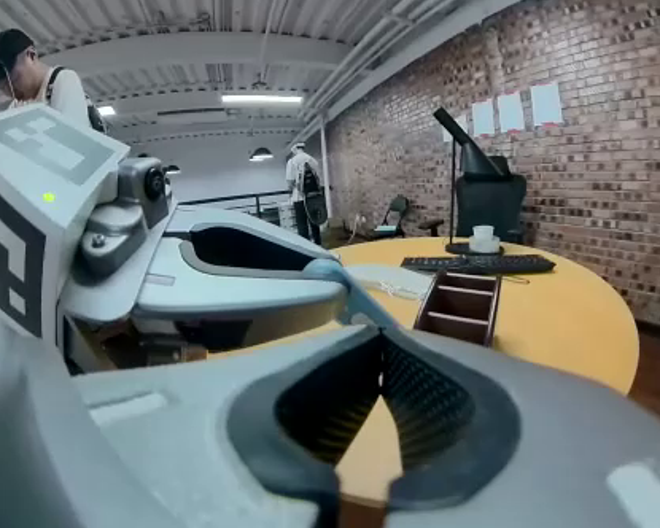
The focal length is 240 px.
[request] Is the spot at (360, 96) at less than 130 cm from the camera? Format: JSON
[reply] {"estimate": false}
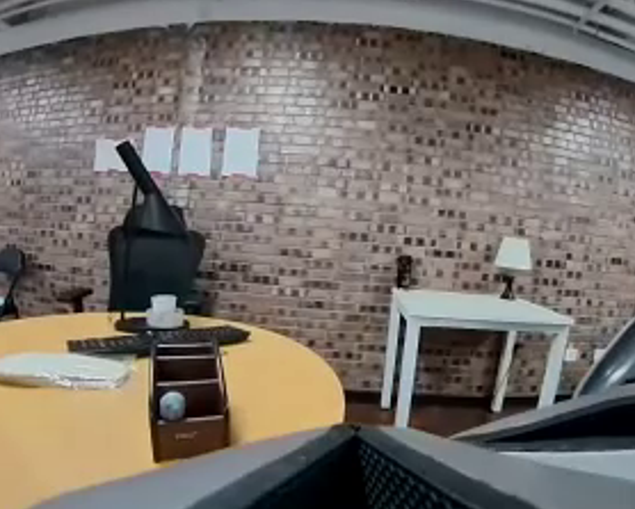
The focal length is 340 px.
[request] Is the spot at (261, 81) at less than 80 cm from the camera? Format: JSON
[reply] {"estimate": false}
